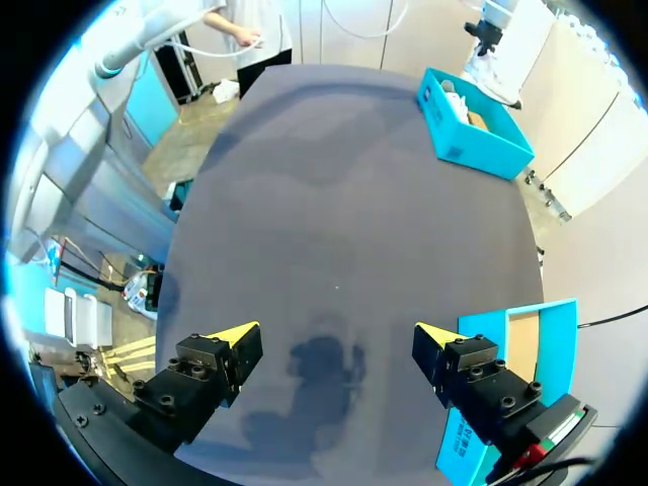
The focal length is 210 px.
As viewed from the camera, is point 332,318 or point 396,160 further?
point 396,160

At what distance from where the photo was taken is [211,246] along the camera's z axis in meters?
0.396

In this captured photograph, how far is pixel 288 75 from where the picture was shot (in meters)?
0.646

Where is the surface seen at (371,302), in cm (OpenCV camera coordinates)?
(5.9, 9.5, 37.3)

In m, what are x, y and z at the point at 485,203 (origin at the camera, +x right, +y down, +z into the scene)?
(0.392, -0.123, 0.461)

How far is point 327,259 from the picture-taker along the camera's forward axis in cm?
39.7

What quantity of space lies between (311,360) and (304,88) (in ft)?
2.687

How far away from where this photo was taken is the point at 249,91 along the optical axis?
0.600m

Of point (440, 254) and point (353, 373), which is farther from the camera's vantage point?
point (440, 254)

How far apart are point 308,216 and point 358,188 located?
0.416 ft

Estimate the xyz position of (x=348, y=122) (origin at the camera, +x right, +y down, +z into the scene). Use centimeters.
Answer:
(3.1, -36.3, 53.2)

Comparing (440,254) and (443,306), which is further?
(440,254)

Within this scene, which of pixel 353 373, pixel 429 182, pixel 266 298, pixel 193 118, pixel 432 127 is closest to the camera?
pixel 353 373

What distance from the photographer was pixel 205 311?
0.351 meters

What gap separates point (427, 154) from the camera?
1.650 ft

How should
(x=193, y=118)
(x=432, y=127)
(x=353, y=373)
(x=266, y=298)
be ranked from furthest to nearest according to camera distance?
1. (x=193, y=118)
2. (x=432, y=127)
3. (x=266, y=298)
4. (x=353, y=373)

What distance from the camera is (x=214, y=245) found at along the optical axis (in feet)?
1.303

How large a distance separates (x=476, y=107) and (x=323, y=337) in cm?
96.7

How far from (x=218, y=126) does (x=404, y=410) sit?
2346 mm

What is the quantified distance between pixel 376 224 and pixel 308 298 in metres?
0.196

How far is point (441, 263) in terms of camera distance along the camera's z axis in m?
0.401

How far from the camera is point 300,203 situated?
0.435m

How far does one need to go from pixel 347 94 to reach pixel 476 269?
2.168 ft
